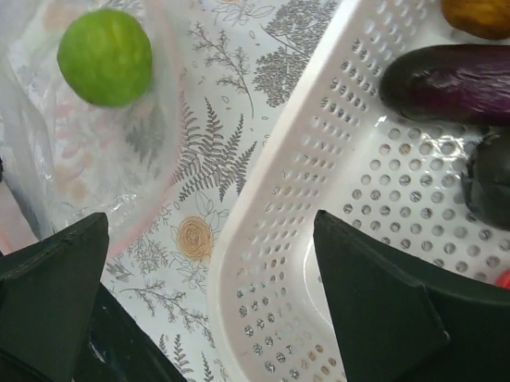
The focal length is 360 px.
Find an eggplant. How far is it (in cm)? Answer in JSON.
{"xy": [457, 83], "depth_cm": 18.7}
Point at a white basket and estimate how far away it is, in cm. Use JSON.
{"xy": [338, 156], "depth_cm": 25.1}
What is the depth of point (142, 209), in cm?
37.2
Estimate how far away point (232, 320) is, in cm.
21.8
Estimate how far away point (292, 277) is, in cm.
27.2
